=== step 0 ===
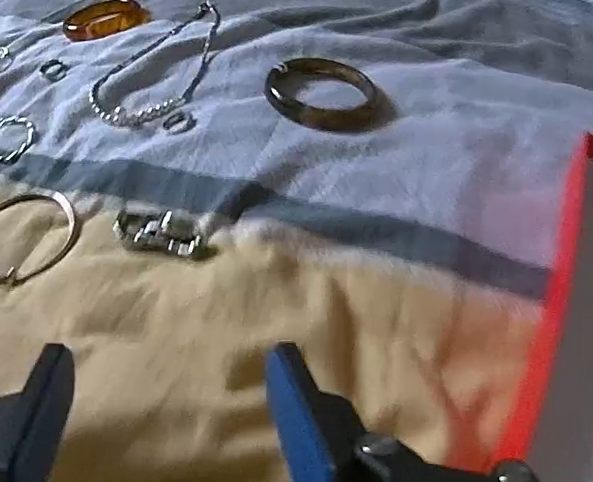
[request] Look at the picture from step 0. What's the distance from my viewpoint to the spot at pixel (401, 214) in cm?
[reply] 24.1 centimetres.
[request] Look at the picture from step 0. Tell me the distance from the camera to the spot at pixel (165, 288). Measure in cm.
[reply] 19.8 centimetres.
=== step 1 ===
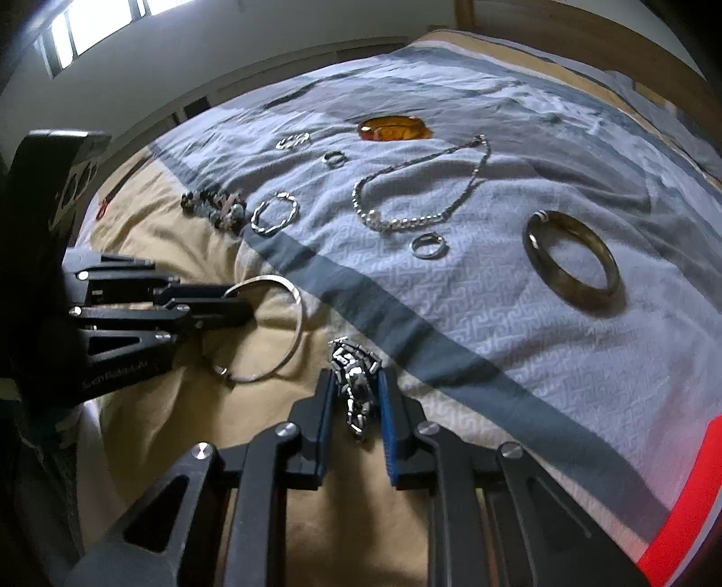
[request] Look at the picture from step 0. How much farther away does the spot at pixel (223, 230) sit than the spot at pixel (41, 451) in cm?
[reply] 14.7 centimetres.
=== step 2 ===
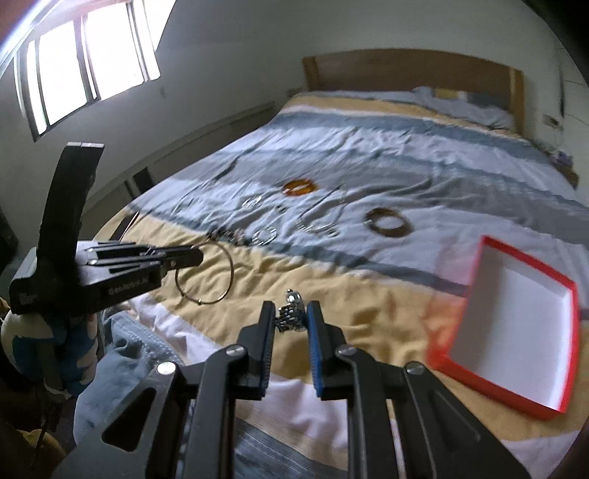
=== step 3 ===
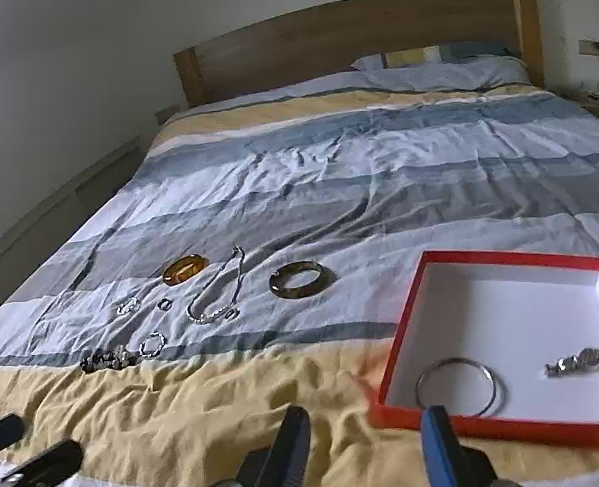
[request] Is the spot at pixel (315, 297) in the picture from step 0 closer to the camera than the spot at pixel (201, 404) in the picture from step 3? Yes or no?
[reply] Yes.
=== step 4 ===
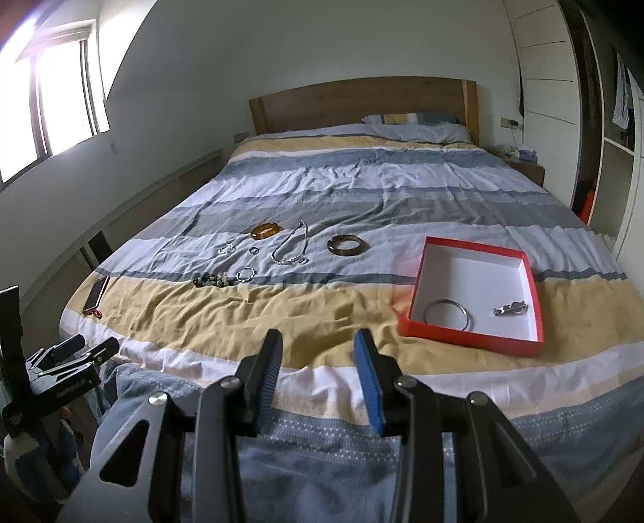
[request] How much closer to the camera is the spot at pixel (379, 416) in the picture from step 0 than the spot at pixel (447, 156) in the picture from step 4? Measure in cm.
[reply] 85.3 centimetres.
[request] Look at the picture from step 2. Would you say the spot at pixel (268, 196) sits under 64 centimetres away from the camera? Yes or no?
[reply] Yes.
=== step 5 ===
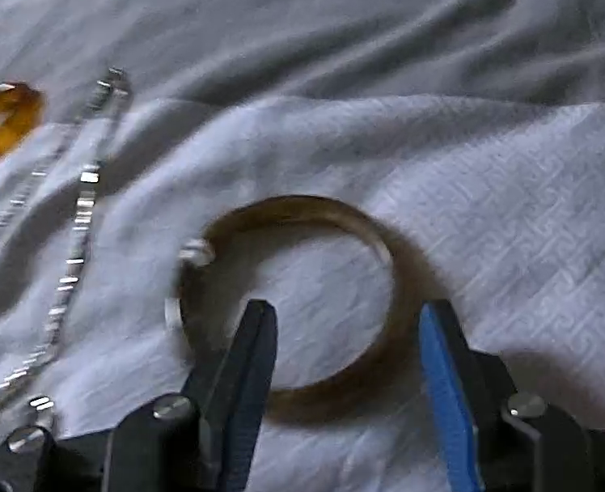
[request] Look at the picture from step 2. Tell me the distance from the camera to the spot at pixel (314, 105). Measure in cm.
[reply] 127.2 centimetres.
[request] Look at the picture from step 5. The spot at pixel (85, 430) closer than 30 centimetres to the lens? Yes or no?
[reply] Yes.
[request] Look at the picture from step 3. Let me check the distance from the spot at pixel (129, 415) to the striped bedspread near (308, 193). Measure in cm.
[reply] 51.8 centimetres.
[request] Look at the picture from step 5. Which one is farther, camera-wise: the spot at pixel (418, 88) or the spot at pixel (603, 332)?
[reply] The spot at pixel (418, 88).
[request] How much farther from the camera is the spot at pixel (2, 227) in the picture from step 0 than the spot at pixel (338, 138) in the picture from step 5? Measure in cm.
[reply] 4.6 centimetres.
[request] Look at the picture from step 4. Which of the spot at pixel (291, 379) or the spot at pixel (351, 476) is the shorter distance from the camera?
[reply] The spot at pixel (351, 476).
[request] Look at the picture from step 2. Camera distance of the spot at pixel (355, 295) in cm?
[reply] 26.0 centimetres.
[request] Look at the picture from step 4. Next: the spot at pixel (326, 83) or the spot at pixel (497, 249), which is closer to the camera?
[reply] The spot at pixel (497, 249).
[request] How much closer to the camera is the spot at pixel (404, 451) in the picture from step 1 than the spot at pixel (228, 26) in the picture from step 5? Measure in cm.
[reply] 16.6 centimetres.
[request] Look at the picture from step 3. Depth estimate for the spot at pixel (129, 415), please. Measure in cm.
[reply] 36.6 centimetres.
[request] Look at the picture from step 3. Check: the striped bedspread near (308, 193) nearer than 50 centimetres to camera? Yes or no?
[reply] No.
